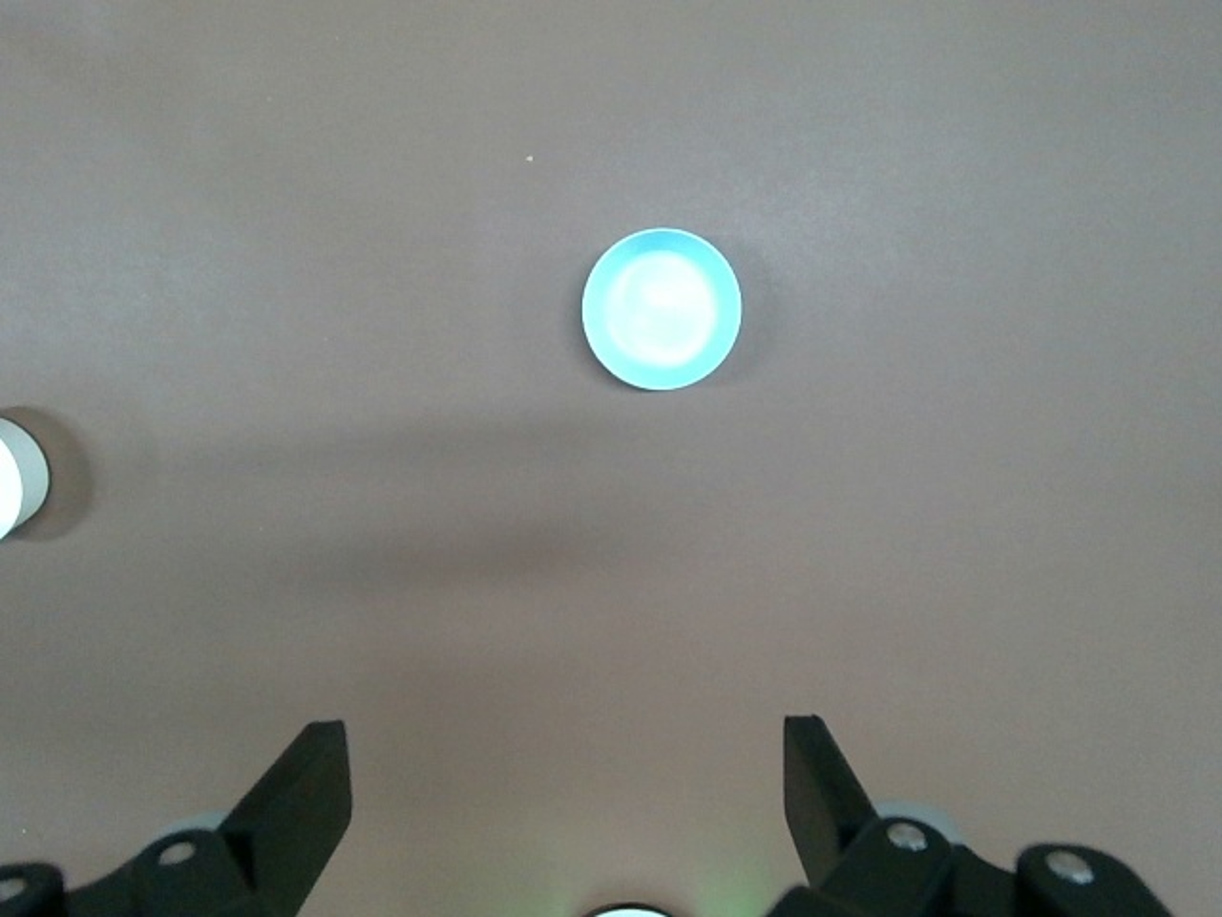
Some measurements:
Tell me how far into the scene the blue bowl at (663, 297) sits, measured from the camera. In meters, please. 0.591 meters
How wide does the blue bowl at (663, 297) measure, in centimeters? 12.2 centimeters
